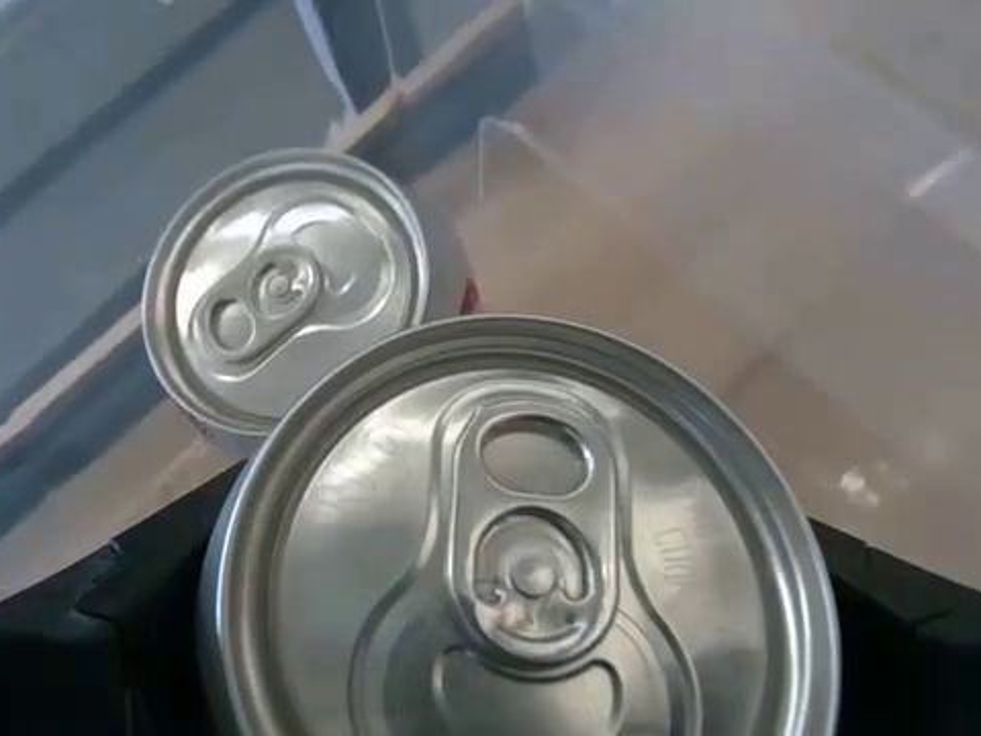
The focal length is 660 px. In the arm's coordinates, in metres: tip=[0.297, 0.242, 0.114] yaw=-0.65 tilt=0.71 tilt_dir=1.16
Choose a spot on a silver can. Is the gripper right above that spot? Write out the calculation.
Silver can: pixel (516, 536)
Where the gripper would land: (469, 489)
Gap right in the image ≈ 0.009 m
Gap up in the image ≈ -0.011 m
Image right, in the arm's axes = (cos(yaw), sin(yaw)) = (cos(-0.65), sin(-0.65)) = (0.796, -0.605)
Image up, in the arm's axes = (-sin(yaw), cos(yaw)) = (0.605, 0.796)
Move = gap right × image right + gap up × image up = 0.009 × (0.796, -0.605) + (-0.011) × (0.605, 0.796) = (0.001, -0.014) m
New position = tip + move = (0.297, 0.242) + (0.001, -0.014) = (0.298, 0.228) m
Length of the move = √(0.001² + (-0.014)²) = 0.014 m
Lined up (within 0.02 m)? 0.014 < 0.02, so yes
